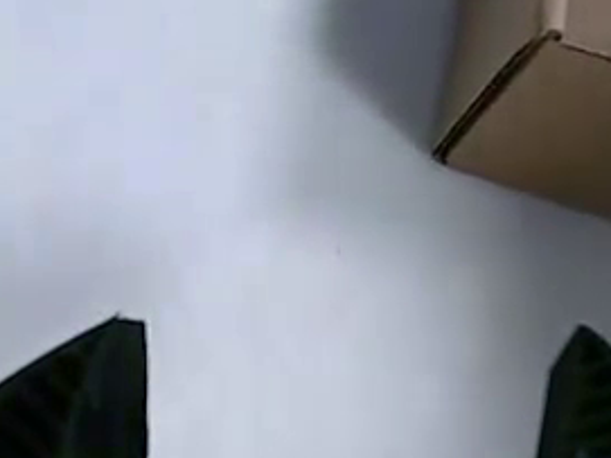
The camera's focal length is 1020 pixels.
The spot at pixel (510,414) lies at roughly 21.1 centimeters from the camera.
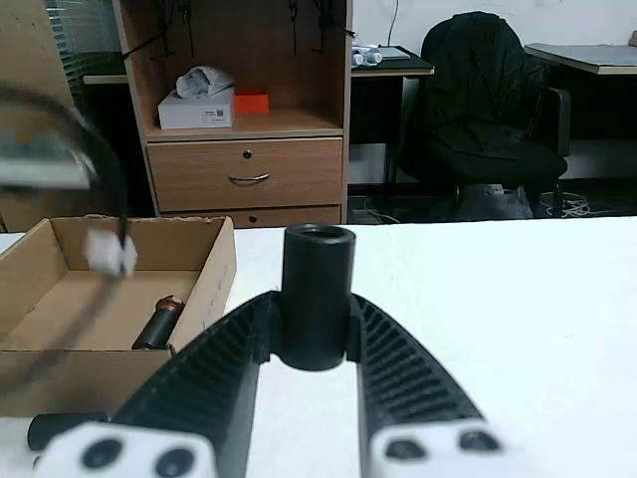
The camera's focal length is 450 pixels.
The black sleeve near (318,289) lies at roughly 11.7 centimeters from the camera.
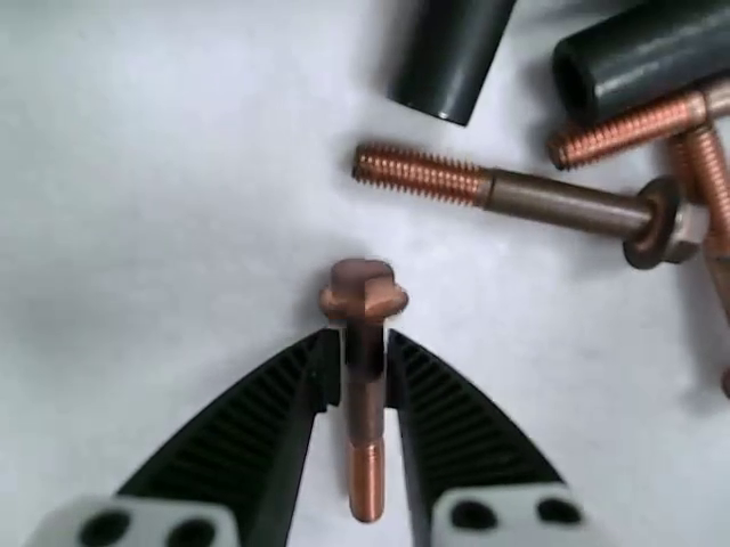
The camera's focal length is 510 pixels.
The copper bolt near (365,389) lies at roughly 12.5 centimeters from the camera.
